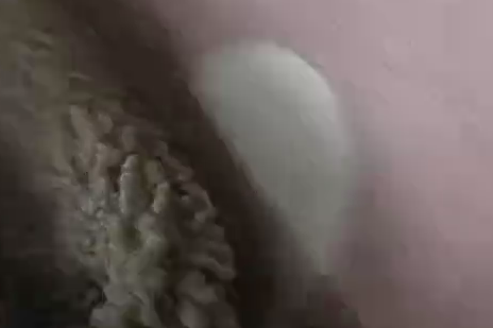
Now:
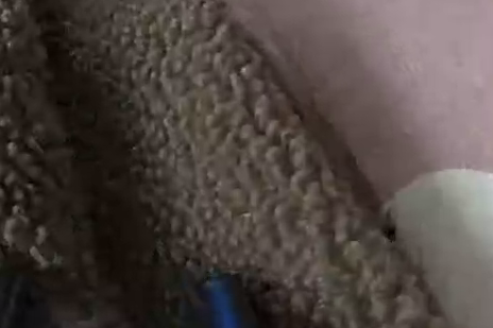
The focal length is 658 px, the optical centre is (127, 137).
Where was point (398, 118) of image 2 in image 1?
[191, 15]
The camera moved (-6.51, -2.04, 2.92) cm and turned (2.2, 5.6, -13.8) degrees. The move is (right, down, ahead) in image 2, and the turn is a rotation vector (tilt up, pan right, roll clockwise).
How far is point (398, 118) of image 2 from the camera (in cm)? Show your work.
Same point in image 1: (191, 15)
Lens distortion: too large to triangulate
Depth by eye ≈ 16.5 cm
